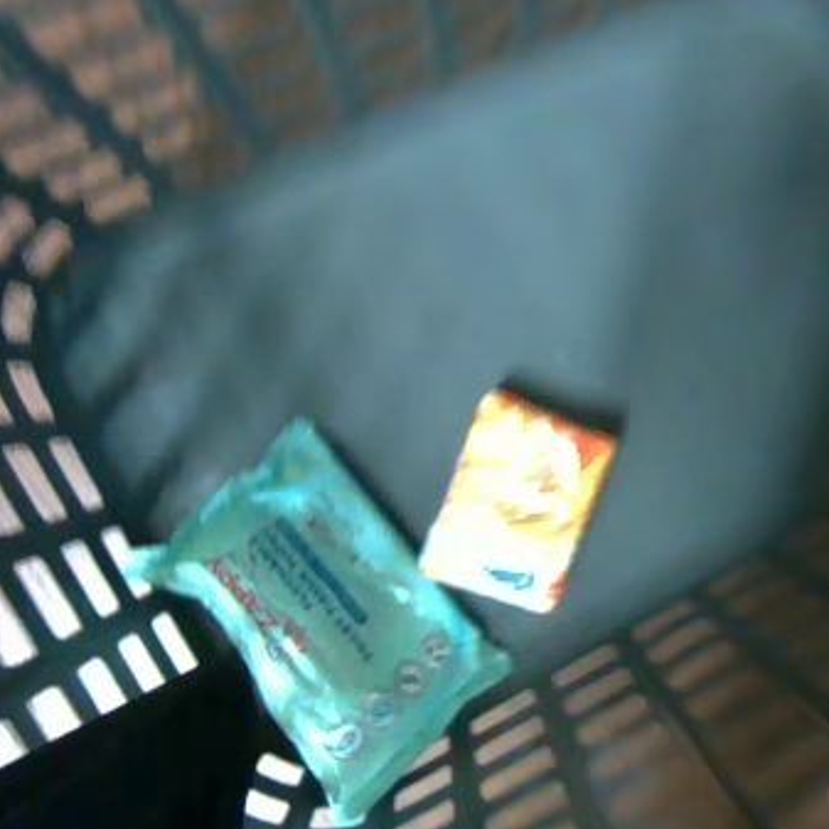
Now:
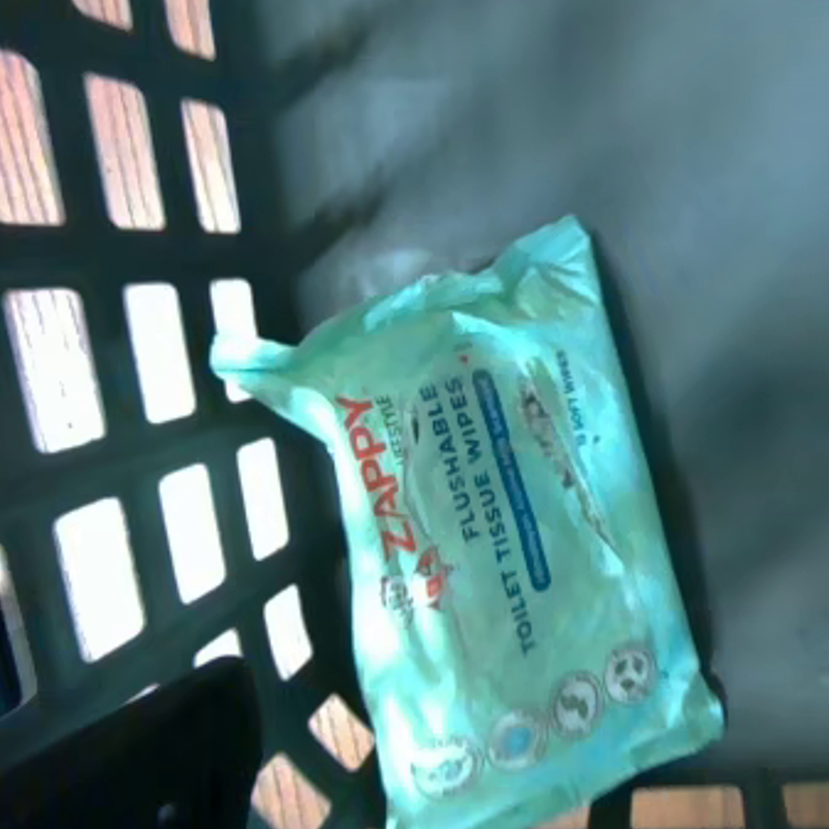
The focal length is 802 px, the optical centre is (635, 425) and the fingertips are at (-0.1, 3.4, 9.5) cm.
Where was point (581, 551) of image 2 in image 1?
[378, 594]
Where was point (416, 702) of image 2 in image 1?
[313, 708]
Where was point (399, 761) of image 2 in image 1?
[316, 745]
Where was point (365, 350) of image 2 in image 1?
[207, 533]
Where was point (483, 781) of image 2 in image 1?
[371, 739]
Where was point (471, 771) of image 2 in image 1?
[362, 735]
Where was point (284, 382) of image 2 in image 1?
[168, 567]
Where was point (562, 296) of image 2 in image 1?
[308, 462]
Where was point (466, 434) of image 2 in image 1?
[282, 554]
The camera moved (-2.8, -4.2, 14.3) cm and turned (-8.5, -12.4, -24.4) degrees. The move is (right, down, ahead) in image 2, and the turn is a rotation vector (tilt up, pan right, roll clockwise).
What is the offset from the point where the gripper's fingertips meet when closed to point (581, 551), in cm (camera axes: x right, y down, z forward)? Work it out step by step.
Match in image 1: (378, 594)
Lens distortion: small
Without the rotation = (378, 594) rotated by (8.5, 12.4, 24.4) degrees = (538, 392)
Parallax in y = 392 - 551 = -159 px
Pixels from centre = 392 - 425 = -33 px
Depth = (focal length * move down - pixels from centre * move ahead) / parallax = (802 * (-4.2) - (-33) * 14.3) / (-159) = (-3368.4 - (-471.9)) / (-159) = -2896.5 / (-159) = 18.2 cm
Right of the camera = (x - centre x) * depth / focal length = (581 - 635) * 18.2 / 802 = -1.2 cm
Down from the camera = (y - centre y) * depth / focal length = (551 - 425) * 18.2 / 802 = 2.9 cm
Offset = (right, down, depth) - fingertips = (-1.2, 2.9, 18.2) - (-0.1, 3.4, 9.5) = (-1.1, -0.5, 8.7) cm
Between the fingers? no
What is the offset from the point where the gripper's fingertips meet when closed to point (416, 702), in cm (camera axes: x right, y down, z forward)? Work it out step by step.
Match in image 1: (313, 708)
Lens distortion: small
Without the rotation = (313, 708) rotated by (8.5, 12.4, 24.4) degrees = (448, 462)
Parallax in y = 462 - 702 = -240 px
Pixels from centre = 462 - 425 = 37 px
Depth = (focal length * move down - pixels from centre * move ahead) / parallax = (802 * (-4.2) - 37 * 14.3) / (-240) = (-3368.4 - 529.1) / (-240) = -3897.5 / (-240) = 16.2 cm
Right of the camera = (x - centre x) * depth / focal length = (416 - 635) * 16.2 / 802 = -4.4 cm
Down from the camera = (y - centre y) * depth / focal length = (702 - 425) * 16.2 / 802 = 5.6 cm
Offset = (right, down, depth) - fingertips = (-4.4, 5.6, 16.2) - (-0.1, 3.4, 9.5) = (-4.3, 2.2, 6.7) cm
Between the fingers? no
